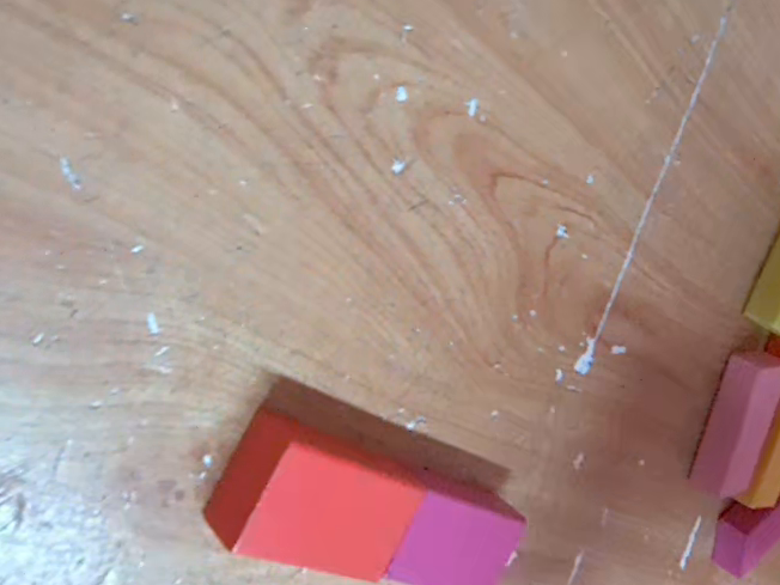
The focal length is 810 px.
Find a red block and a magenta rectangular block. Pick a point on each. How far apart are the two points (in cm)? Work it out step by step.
Red block: at (312, 503), depth ≈ 20.3 cm
Magenta rectangular block: at (751, 383), depth ≈ 34.8 cm
Difference across the image ≈ 19.7 cm
Depth difference = 34.8 − 20.3 = 14.5 cm
Straight-line distance = √(difference across the image² + depth difference²) = √(19.7² + 14.5²) = 24.5 cm
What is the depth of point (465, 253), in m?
0.23
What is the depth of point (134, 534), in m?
0.19
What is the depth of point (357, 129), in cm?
19.7
